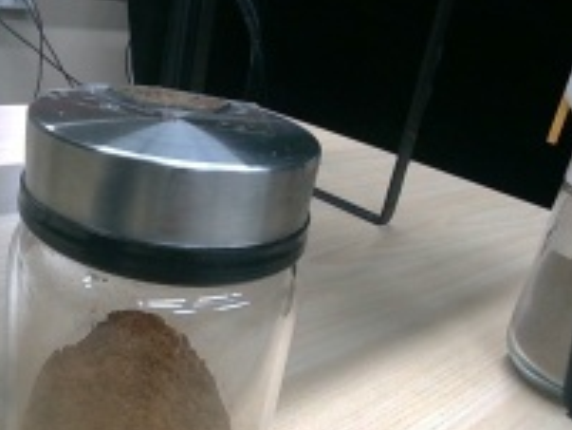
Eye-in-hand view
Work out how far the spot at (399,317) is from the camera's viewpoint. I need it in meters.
0.347 meters

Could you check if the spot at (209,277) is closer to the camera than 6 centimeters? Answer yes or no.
No

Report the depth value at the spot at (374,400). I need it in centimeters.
26.9 centimeters

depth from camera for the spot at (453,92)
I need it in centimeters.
128.0 centimeters

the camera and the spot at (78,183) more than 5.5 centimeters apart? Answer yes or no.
Yes

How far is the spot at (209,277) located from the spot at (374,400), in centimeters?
17.7 centimeters

